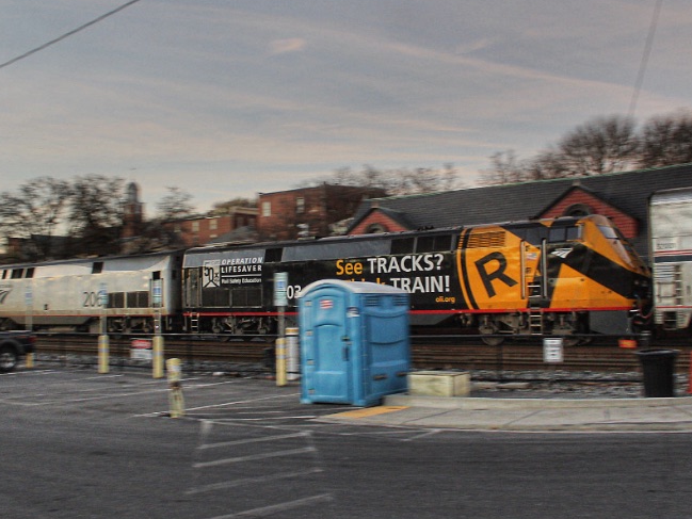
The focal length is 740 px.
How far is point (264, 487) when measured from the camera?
8.07 m

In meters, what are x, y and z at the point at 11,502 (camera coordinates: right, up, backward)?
(-3.46, -2.51, -7.70)

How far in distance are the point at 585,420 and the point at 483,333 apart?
13534 millimetres

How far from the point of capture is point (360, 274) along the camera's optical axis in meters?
27.8

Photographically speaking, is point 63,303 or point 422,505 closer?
point 422,505

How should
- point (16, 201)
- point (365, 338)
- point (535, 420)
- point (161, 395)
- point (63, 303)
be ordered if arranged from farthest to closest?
point (16, 201), point (63, 303), point (161, 395), point (365, 338), point (535, 420)

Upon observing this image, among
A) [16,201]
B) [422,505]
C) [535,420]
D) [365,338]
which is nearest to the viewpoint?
[422,505]

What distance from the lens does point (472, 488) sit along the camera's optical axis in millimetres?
7694

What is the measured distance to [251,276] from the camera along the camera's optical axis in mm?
31240

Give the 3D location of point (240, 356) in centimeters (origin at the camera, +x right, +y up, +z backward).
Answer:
(-314, -288, -2210)

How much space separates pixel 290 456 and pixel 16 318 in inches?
1459

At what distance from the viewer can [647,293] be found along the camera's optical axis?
2409 cm

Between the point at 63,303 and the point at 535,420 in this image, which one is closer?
the point at 535,420

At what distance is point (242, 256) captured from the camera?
104ft

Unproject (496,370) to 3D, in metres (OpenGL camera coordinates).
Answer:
(3.56, -2.63, -17.72)

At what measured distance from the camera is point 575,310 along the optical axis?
22.6 m

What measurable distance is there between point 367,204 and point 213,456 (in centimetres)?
4655

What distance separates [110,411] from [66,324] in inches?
1055

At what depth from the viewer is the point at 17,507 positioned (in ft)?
24.6

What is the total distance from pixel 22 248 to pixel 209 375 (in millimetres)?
57920

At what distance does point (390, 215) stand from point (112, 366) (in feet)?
94.4

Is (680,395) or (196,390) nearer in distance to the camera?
(680,395)

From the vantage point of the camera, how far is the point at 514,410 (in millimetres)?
12881
